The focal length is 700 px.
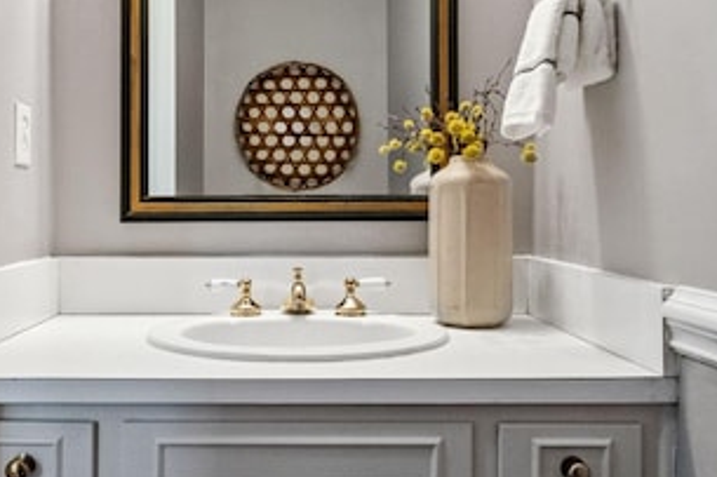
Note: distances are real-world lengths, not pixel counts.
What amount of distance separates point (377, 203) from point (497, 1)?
49 cm

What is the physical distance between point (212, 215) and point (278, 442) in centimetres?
64

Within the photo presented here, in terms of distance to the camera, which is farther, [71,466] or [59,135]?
[59,135]

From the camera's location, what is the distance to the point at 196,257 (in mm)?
1439

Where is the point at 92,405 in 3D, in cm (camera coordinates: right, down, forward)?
(-35, 22, 90)

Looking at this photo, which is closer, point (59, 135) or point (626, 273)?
point (626, 273)

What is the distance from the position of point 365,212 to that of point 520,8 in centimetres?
54

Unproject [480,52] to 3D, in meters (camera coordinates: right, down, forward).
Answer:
(0.25, -0.39, 1.49)

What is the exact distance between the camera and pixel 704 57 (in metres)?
0.89

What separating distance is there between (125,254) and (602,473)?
3.18 ft

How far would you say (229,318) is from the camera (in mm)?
1348

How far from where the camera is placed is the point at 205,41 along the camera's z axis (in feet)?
4.67

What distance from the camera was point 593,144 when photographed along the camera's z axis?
3.95 feet

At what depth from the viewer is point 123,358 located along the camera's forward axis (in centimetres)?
102

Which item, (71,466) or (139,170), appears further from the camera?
(139,170)

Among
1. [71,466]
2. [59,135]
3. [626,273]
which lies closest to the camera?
[71,466]

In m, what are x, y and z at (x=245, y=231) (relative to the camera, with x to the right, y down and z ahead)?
(-0.24, -0.02, 1.46)

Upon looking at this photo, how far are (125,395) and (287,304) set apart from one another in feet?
1.68

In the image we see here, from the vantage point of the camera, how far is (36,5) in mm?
1288

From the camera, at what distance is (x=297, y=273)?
139 cm

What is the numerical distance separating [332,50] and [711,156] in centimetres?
80

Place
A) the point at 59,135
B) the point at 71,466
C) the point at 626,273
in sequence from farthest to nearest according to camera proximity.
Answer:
the point at 59,135
the point at 626,273
the point at 71,466

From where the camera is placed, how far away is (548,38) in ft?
3.54
